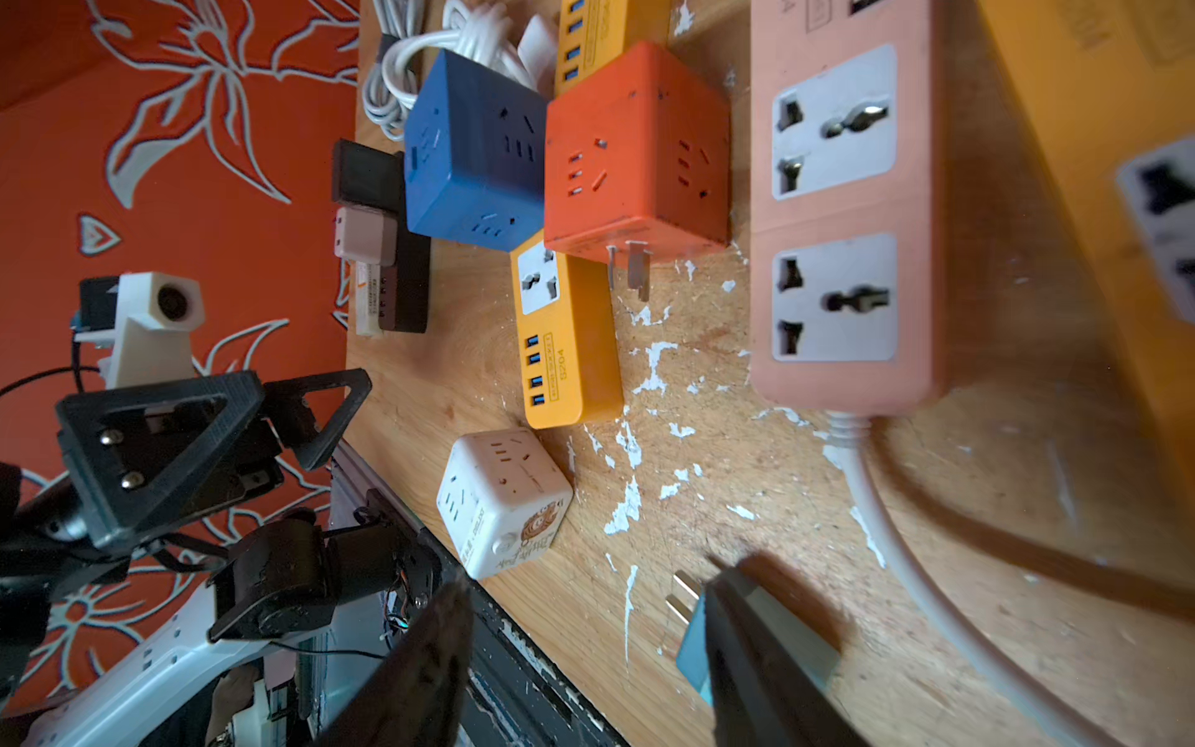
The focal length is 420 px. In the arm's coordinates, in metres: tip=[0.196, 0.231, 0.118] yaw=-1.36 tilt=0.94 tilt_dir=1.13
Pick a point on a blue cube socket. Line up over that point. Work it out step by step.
Blue cube socket: at (479, 120)
Where the gripper would land: (588, 603)
Offset right in the image ≈ -0.095 m
Offset up in the image ≈ 0.156 m
Image right, in the arm's axes = (cos(yaw), sin(yaw)) = (cos(-1.36), sin(-1.36)) = (0.209, -0.978)
Image up, in the arm's axes = (-sin(yaw), cos(yaw)) = (0.978, 0.209)
Move = offset right · image right + offset up · image up = -0.095 · (0.209, -0.978) + 0.156 · (0.978, 0.209) = (0.133, 0.126) m
Target = tip + move = (0.196, 0.231) + (0.133, 0.126) = (0.329, 0.357) m
Distance to move = √(0.133² + 0.126²) = 0.183 m
Lined up before moving (within 0.02 m)? 0.183 ≥ 0.02, so no
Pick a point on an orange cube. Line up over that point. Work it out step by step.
Orange cube: at (637, 149)
Where the gripper would land: (588, 603)
Offset right in the image ≈ -0.022 m, ignoring height (the point only appears right of the landing spot because of the viewpoint)
Offset up in the image ≈ 0.123 m
Image right, in the arm's axes = (cos(yaw), sin(yaw)) = (cos(-1.36), sin(-1.36)) = (0.209, -0.978)
Image up, in the arm's axes = (-sin(yaw), cos(yaw)) = (0.978, 0.209)
Move = offset right · image right + offset up · image up = -0.022 · (0.209, -0.978) + 0.123 · (0.978, 0.209) = (0.116, 0.047) m
Target = tip + move = (0.196, 0.231) + (0.116, 0.047) = (0.312, 0.278) m
Distance to move = √(0.116² + 0.047²) = 0.125 m
Lined up before moving (within 0.02 m)? 0.125 ≥ 0.02, so no
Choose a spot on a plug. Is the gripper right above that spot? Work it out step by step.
Plug: at (504, 496)
Where the gripper would land: (588, 603)
Offset right in the image ≈ -0.124 m
Offset up in the image ≈ -0.009 m, ignoring height (the point only appears above the landing spot because of the viewpoint)
Image right, in the arm's axes = (cos(yaw), sin(yaw)) = (cos(-1.36), sin(-1.36)) = (0.209, -0.978)
Image up, in the arm's axes = (-sin(yaw), cos(yaw)) = (0.978, 0.209)
Move = offset right · image right + offset up · image up = -0.124 · (0.209, -0.978) + (-0.009) · (0.978, 0.209) = (-0.035, 0.119) m
Target = tip + move = (0.196, 0.231) + (-0.035, 0.119) = (0.161, 0.350) m
Distance to move = √((-0.035)² + 0.119²) = 0.124 m
Lined up (within 0.02 m)? 0.124 ≥ 0.02, so no
